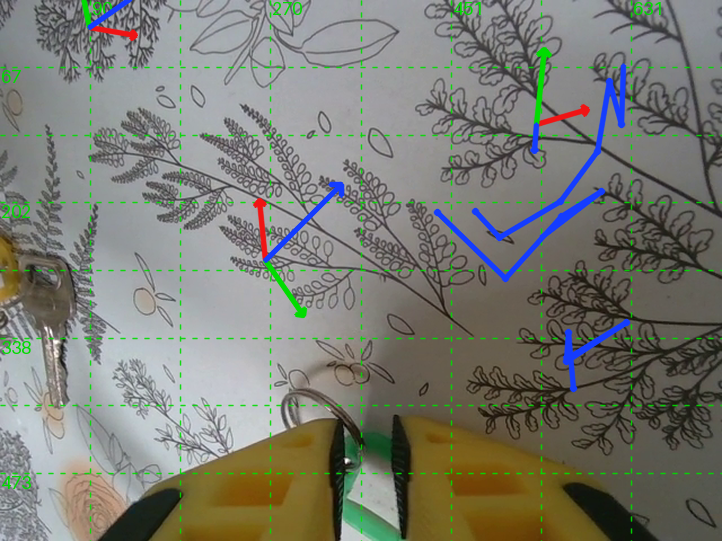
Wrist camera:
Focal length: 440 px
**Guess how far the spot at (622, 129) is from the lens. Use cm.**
7.0 cm

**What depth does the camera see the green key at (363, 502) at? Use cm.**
10.4 cm

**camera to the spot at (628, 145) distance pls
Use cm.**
7.0 cm

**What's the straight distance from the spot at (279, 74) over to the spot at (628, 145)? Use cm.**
6.8 cm

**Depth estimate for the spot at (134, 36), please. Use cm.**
10.7 cm

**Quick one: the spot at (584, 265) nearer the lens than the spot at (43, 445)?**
Yes

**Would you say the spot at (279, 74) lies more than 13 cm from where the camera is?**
No

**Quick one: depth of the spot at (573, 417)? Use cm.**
8.1 cm

